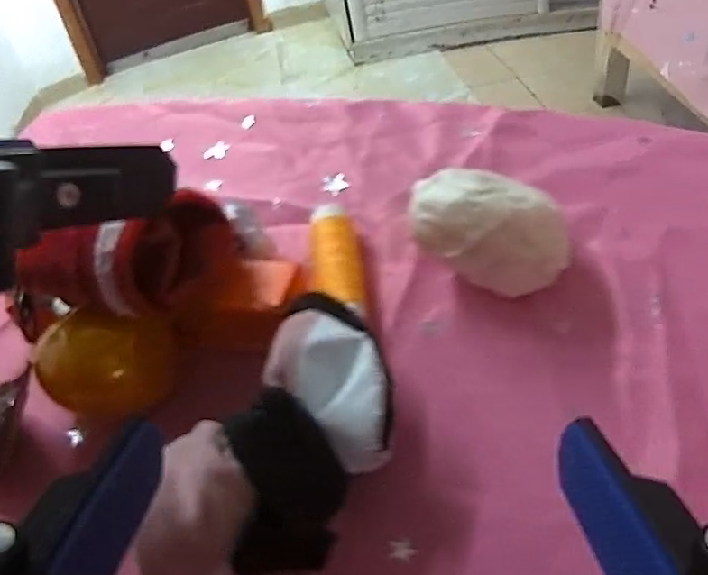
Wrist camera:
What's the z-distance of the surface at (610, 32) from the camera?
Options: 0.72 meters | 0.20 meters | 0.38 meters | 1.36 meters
1.36 meters

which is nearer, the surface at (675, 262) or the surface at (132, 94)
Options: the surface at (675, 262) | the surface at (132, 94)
the surface at (675, 262)

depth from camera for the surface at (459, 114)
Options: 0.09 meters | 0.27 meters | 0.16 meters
0.27 meters

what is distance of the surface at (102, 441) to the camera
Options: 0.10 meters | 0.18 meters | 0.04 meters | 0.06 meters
0.18 meters

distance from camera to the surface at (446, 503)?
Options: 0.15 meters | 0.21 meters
0.15 meters

